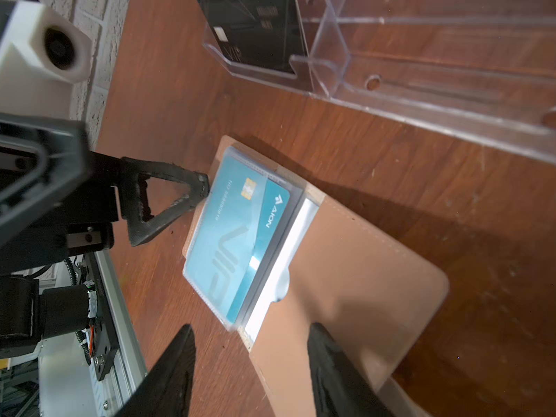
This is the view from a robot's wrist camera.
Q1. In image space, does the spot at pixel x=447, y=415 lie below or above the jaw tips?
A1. Below

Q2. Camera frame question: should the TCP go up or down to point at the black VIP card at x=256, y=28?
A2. Up

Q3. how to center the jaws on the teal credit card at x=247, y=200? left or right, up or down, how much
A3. Left 1 mm, up 25 mm

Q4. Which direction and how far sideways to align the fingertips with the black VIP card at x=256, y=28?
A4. Right 5 mm

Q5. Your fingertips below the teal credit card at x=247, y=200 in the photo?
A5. Yes

